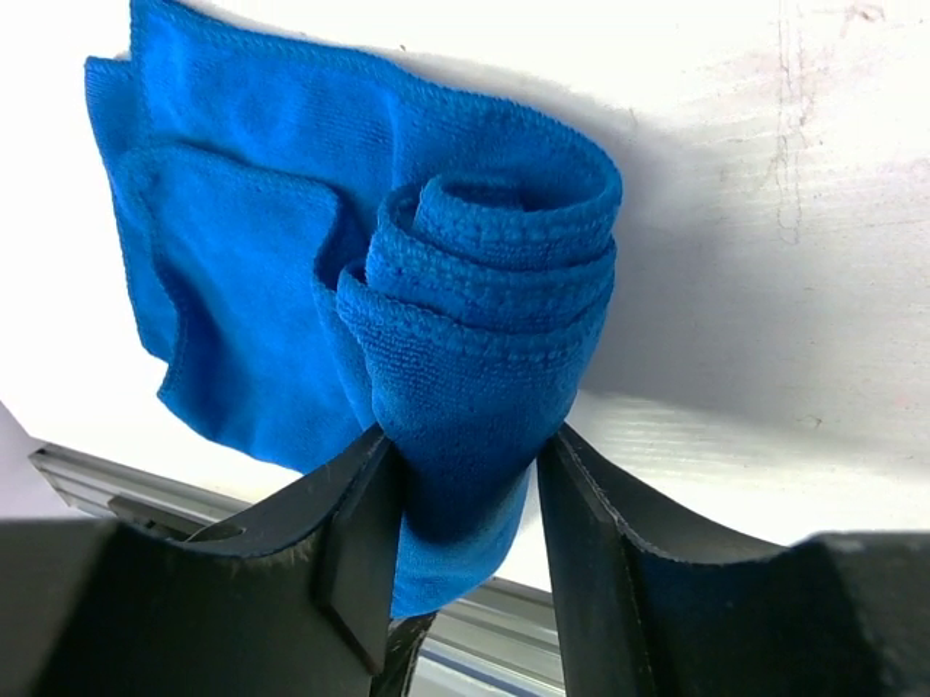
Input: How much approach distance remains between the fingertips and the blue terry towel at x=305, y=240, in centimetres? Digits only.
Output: 5.1
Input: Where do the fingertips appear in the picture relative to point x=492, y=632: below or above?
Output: above
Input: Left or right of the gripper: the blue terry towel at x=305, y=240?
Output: left
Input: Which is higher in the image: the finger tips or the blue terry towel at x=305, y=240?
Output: the blue terry towel at x=305, y=240
